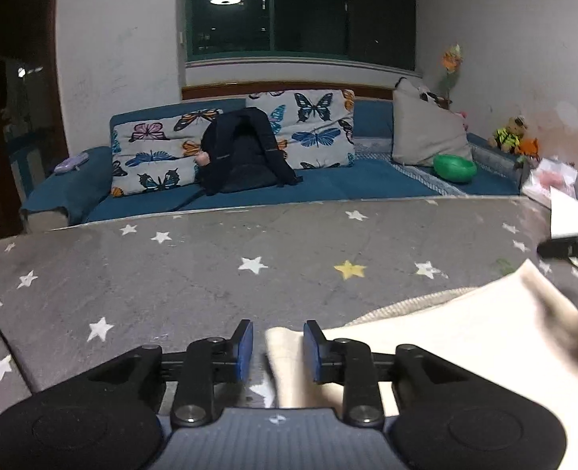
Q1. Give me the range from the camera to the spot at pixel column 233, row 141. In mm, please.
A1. 1136

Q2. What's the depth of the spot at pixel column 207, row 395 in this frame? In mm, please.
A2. 65

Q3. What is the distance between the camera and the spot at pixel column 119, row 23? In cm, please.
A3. 115

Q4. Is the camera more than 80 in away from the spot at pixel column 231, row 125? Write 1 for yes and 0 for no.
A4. 0

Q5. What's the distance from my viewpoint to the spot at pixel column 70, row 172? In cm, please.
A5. 92

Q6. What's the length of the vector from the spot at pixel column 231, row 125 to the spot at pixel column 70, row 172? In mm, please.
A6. 683

